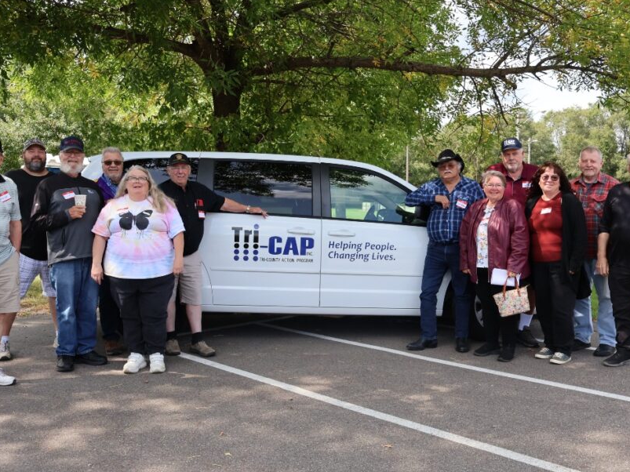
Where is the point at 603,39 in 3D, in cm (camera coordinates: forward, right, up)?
(759, 338, 230)

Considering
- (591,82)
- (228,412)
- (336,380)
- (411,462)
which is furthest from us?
(591,82)

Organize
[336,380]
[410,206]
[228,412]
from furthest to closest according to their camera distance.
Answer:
[410,206] → [336,380] → [228,412]

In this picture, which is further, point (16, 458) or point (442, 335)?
point (442, 335)

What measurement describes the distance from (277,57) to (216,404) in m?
5.53

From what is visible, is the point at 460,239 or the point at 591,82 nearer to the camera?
the point at 460,239

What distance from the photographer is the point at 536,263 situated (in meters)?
5.81

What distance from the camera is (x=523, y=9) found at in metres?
8.42

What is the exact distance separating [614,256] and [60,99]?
10.7 m

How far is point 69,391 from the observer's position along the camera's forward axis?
477cm

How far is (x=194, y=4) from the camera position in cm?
812

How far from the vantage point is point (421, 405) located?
4547 mm

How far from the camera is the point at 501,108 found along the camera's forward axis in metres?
9.90

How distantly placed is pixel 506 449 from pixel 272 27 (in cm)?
608

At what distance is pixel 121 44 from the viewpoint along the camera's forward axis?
26.4 ft

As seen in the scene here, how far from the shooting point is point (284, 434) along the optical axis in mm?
3966

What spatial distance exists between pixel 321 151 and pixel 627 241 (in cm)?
567

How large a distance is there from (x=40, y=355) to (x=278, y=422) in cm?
279

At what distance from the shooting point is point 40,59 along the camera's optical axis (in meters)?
8.05

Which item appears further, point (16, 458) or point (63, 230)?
point (63, 230)

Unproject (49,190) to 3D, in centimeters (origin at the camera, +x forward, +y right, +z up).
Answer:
(527, -217, 37)

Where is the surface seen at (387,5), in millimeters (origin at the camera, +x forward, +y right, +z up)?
(7669, 864, 2735)

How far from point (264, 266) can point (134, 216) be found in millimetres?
1507
